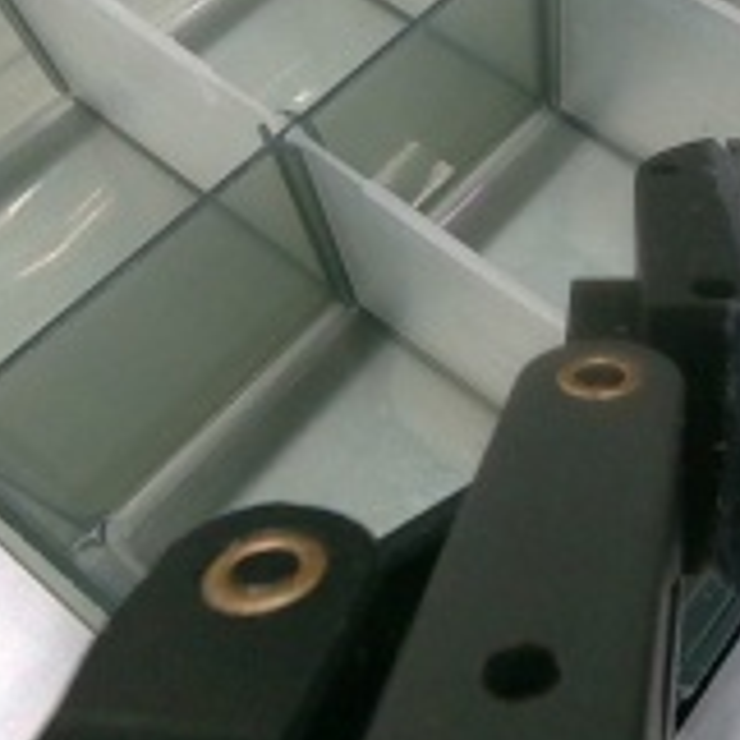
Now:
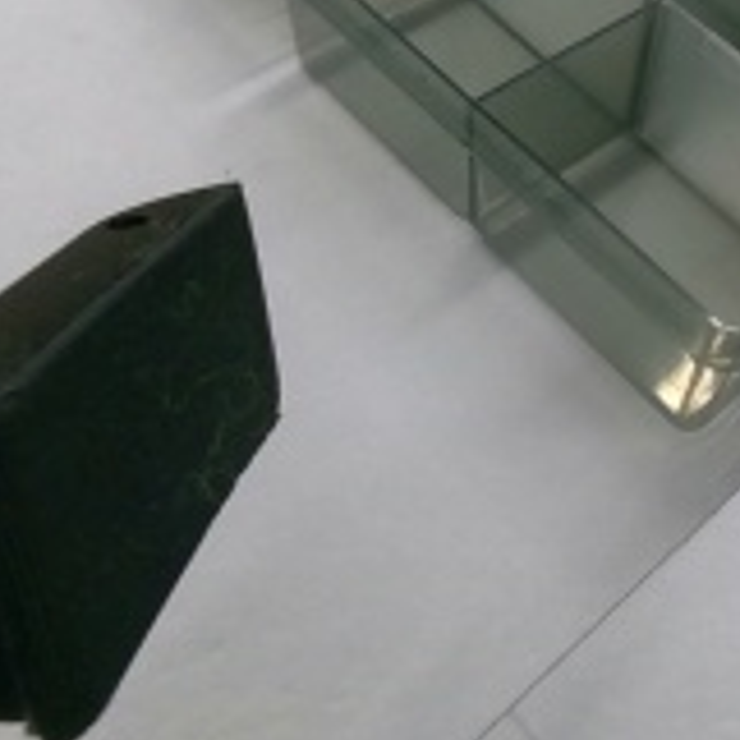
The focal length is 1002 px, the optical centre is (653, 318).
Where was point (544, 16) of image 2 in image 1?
[184, 145]
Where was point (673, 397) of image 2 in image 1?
out of view
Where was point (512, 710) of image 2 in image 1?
out of view
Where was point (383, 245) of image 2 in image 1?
out of view
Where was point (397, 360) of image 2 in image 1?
out of view
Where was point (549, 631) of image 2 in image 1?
out of view
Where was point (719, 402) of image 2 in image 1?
out of view
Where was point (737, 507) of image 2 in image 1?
out of view
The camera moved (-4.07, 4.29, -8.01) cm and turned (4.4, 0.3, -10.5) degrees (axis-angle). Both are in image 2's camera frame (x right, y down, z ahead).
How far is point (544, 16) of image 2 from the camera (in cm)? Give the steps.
Match in image 1: (184, 145)
Lens distortion: small
With the camera's turn undone = (184, 145) rotated by (-4.4, -0.3, 10.5) degrees = (216, 141)
Parallax in x = 216 - 544 = -328 px
Pixels from centre = 216 - 653 = -437 px
Depth = (focal length × move right - pixels from centre × move ahead) / parallax = (1002 × (-4.07) - (-437) × (-8.01)) / (-328) = (-4078.14 - 3500.37) / (-328) = -7578.51 / (-328) = 23.1 cm
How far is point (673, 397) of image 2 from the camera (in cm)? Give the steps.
Match in image 1: out of view, so can't triangulate
Estimated depth ≈ 18.9 cm
